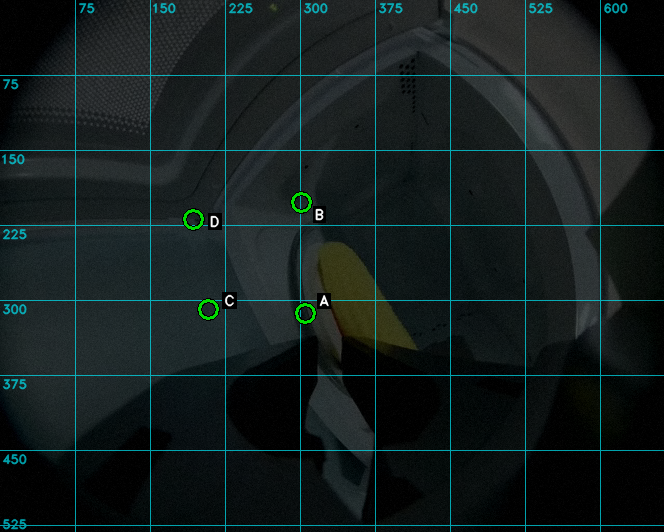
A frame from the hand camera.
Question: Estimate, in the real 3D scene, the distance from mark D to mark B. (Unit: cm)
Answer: Approximately 11 centimetres.

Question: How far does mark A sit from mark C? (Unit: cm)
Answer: Approximately 8 centimetres.

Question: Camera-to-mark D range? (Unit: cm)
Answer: Approximately 11 centimetres.

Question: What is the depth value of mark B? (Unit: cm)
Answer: Approximately 18 centimetres.

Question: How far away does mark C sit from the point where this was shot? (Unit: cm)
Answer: Approximately 10 centimetres.

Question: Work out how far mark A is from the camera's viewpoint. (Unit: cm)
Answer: Approximately 12 centimetres.

